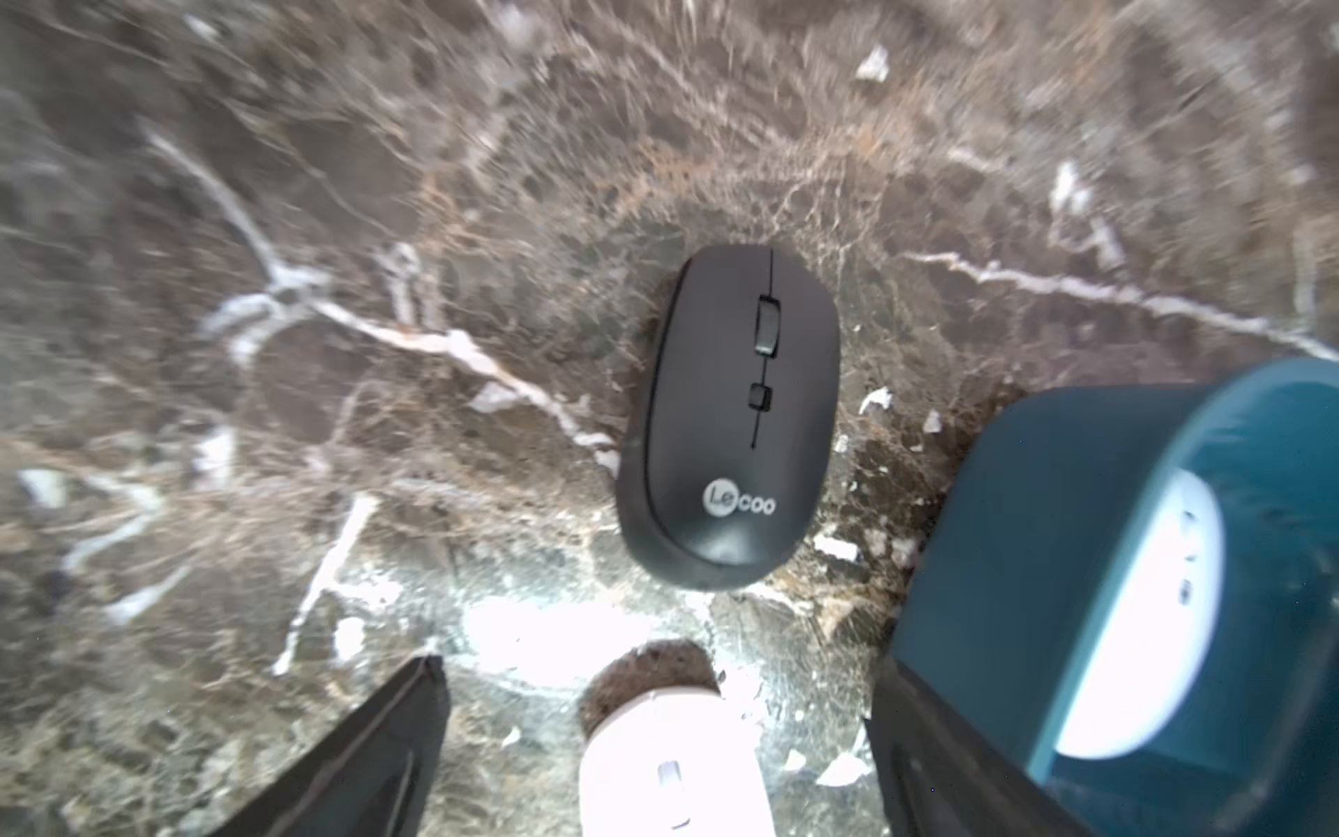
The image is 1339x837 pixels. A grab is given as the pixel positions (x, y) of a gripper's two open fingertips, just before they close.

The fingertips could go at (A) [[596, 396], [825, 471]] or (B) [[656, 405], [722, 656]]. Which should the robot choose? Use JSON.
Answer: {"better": "A", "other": "finger_hits_object"}

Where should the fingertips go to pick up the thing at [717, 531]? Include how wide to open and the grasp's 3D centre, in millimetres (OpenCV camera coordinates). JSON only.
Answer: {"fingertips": [[580, 376], [849, 435]], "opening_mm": 89, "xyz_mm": [21, -3, 144]}

